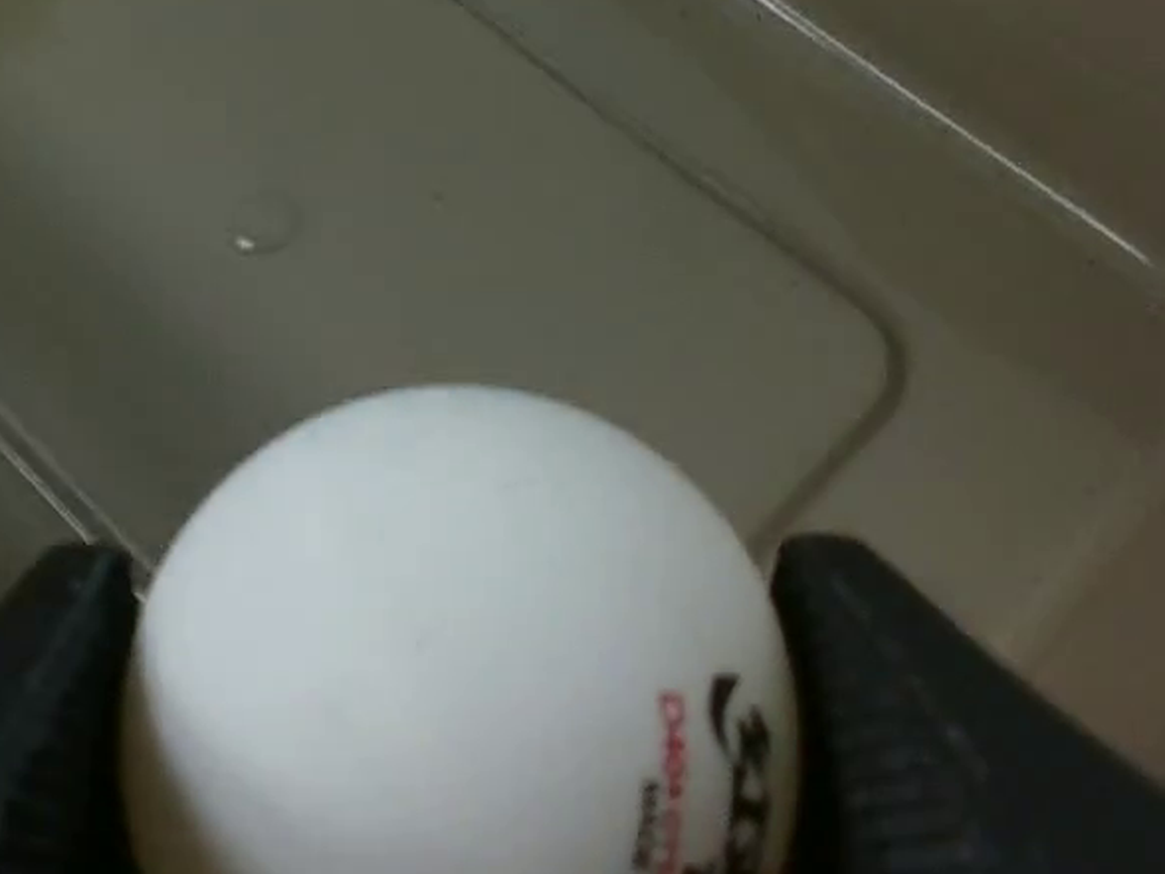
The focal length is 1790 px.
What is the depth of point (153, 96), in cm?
28.9
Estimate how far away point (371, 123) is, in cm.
28.3
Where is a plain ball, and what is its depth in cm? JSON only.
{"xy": [462, 688], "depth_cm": 9.2}
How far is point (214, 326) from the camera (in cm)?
26.7
